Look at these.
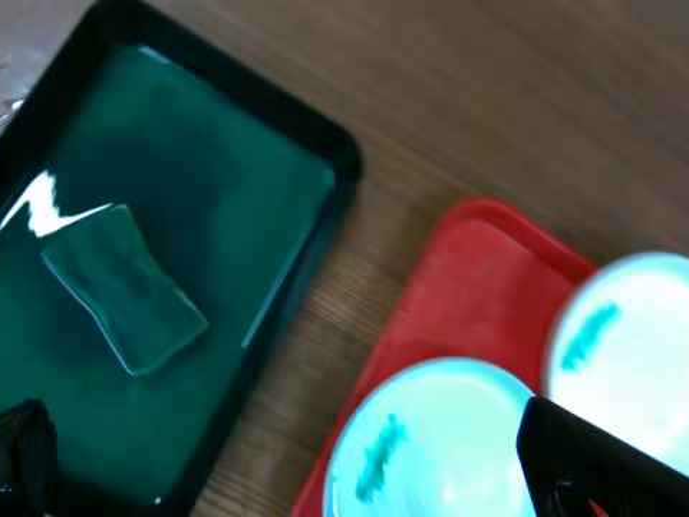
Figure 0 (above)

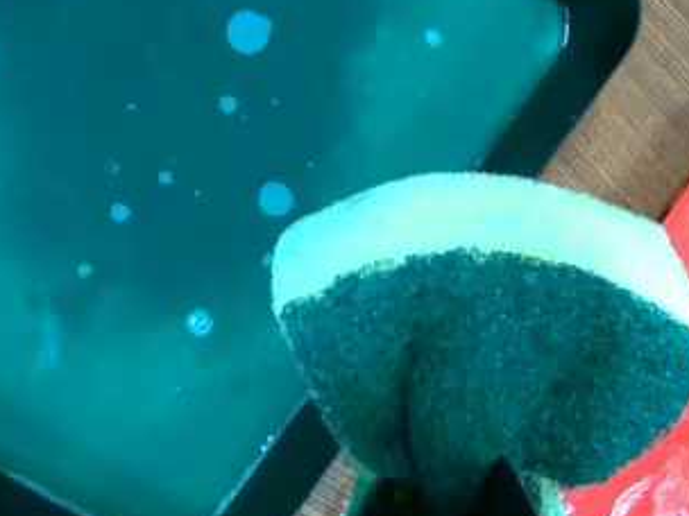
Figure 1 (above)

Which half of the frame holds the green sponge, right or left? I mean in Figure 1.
right
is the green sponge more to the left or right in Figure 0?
left
